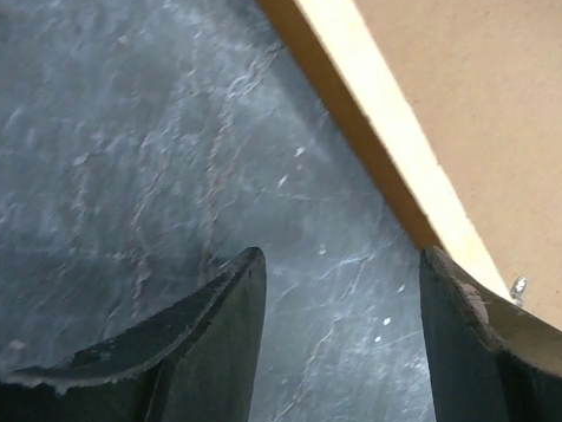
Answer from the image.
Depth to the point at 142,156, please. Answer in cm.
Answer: Roughly 13.7cm
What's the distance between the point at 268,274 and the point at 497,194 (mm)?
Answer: Roughly 101mm
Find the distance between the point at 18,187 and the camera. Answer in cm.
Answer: Roughly 12.6cm
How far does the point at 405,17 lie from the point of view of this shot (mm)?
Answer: Roughly 156mm
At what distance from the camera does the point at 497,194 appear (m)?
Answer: Roughly 0.197m
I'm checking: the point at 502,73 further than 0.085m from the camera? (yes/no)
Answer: Yes
